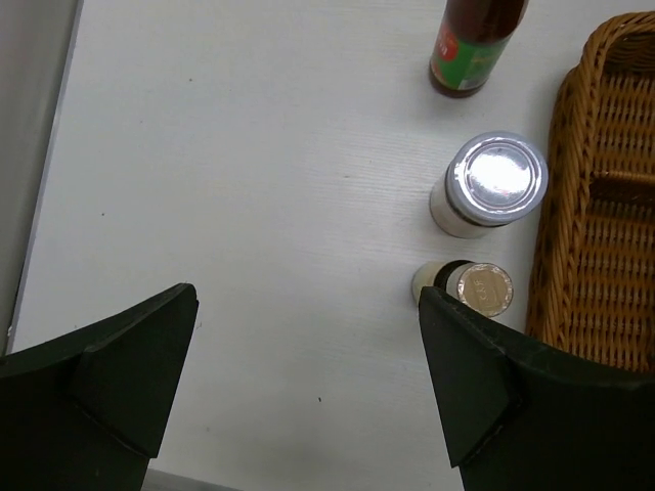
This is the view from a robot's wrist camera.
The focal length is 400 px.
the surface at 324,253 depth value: 364 millimeters
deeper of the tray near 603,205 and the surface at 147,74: The surface at 147,74
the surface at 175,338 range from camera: 132 millimeters
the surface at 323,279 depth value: 362 millimeters
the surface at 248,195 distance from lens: 378 millimeters
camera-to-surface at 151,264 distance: 384 millimeters
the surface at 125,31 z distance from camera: 411 millimeters
